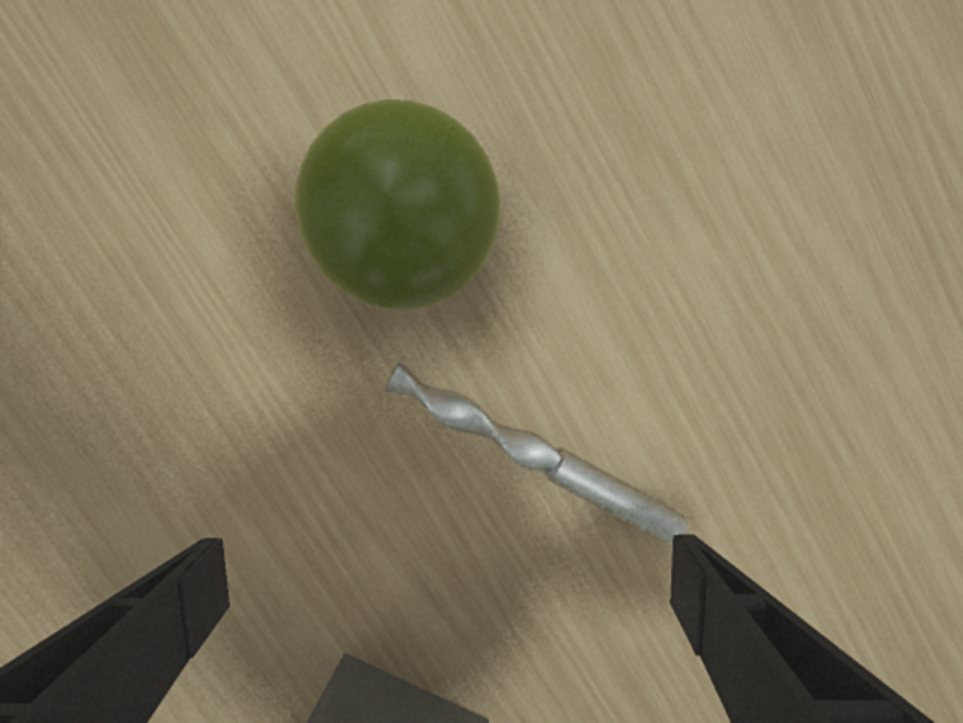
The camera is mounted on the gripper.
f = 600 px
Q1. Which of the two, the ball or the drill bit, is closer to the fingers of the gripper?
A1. The drill bit.

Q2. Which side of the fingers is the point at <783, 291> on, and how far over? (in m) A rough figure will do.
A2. 0.08 m right.

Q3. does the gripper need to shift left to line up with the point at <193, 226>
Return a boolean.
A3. True

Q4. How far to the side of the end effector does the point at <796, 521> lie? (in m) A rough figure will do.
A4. 0.09 m right.

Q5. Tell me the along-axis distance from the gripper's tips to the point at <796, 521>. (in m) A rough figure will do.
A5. 0.03 m.

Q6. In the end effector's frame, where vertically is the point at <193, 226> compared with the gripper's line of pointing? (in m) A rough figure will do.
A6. 0.07 m up.

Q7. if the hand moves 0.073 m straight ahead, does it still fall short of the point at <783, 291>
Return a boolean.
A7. False

